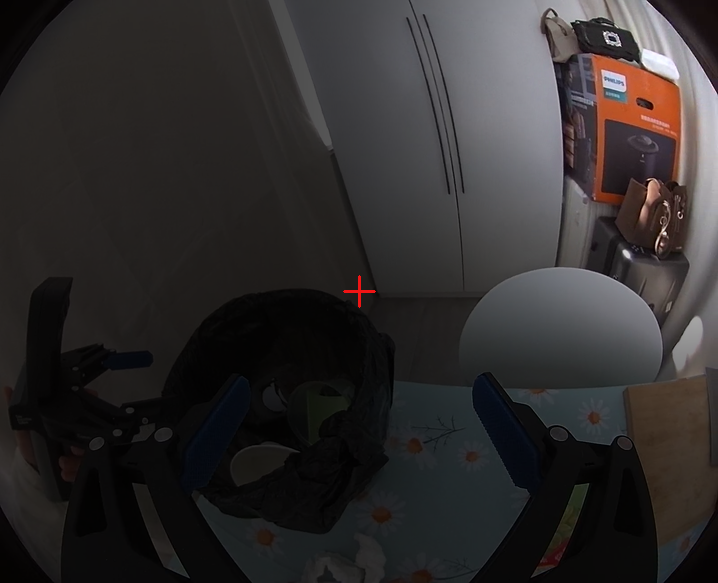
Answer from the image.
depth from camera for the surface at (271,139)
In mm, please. The photo places the surface at (271,139) at a depth of 737 mm.
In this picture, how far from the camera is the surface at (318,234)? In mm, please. The camera sees the surface at (318,234) at a depth of 1009 mm.
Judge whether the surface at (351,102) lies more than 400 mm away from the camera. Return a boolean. true
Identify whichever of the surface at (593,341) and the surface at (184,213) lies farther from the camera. Comparing the surface at (184,213) and the surface at (593,341), the more distant object is the surface at (184,213).
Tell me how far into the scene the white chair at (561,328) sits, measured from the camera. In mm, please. The distance between the lens and the white chair at (561,328) is 354 mm.
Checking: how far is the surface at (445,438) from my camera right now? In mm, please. Relative to the camera, the surface at (445,438) sits at a depth of 303 mm.
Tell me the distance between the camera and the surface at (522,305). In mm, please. Measured from the camera, the surface at (522,305) is 382 mm away.
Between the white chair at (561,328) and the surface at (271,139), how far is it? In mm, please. distance from the surface at (271,139) to the white chair at (561,328) is roughly 897 mm
